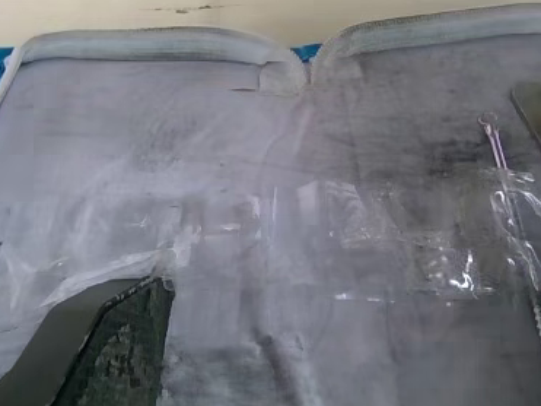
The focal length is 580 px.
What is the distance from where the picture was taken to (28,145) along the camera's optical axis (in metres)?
0.14

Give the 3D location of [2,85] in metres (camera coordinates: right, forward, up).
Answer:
(-0.068, 0.152, 0.030)

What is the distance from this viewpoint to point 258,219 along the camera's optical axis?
118 mm

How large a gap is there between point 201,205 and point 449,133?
2.35 inches

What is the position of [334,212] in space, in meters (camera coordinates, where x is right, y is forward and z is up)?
(0.013, 0.117, -0.002)

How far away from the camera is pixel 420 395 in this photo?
0.09m

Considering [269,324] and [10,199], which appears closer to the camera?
[269,324]

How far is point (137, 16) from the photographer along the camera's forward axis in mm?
202

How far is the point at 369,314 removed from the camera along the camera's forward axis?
10.0 cm

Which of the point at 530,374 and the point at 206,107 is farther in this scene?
the point at 206,107

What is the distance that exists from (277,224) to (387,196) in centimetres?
2.4

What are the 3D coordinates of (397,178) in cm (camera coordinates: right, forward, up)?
(2.8, 12.3, 0.5)

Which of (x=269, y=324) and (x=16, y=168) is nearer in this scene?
(x=269, y=324)

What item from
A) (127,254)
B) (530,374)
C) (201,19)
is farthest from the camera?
(201,19)

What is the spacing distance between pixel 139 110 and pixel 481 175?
0.08 m

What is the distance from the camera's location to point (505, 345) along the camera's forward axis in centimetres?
9.3

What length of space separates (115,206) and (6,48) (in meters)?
0.08

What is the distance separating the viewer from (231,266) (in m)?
0.11

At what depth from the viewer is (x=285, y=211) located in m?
0.12

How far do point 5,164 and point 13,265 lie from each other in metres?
0.03

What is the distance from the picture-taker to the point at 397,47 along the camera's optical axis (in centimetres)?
16.2

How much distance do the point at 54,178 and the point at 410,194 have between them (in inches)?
3.04

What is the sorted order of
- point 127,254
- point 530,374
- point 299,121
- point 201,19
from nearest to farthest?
1. point 530,374
2. point 127,254
3. point 299,121
4. point 201,19
